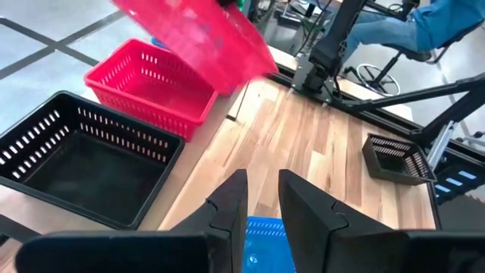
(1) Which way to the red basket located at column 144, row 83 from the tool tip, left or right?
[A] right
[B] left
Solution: B
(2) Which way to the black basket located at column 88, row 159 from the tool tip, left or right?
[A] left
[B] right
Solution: A
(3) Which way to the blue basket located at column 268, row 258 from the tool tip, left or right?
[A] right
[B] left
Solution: A
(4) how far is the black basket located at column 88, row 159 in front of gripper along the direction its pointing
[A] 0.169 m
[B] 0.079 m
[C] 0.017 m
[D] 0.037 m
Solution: A
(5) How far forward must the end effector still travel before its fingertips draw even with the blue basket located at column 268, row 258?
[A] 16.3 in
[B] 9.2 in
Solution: B
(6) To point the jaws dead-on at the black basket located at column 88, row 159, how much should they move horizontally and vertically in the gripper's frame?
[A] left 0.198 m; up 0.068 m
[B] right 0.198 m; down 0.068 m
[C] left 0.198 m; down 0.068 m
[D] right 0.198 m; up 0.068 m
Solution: C
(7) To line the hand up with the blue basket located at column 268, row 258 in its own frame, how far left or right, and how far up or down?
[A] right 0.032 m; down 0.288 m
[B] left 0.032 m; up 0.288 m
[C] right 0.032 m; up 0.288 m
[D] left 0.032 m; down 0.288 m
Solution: A
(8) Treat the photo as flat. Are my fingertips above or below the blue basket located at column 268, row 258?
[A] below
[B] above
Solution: B
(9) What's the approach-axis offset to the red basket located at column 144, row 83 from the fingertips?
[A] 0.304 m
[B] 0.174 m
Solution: A
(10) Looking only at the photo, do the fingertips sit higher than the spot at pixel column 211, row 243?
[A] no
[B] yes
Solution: B
